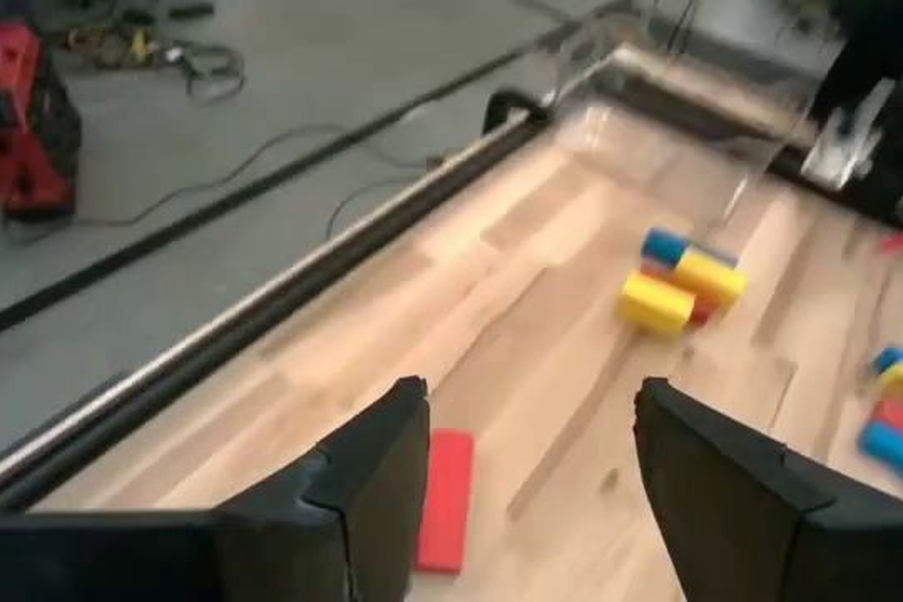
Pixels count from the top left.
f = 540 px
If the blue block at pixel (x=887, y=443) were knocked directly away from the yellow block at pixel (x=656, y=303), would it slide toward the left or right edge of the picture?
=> Right
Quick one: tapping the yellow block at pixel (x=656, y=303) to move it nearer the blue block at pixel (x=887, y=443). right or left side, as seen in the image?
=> Left
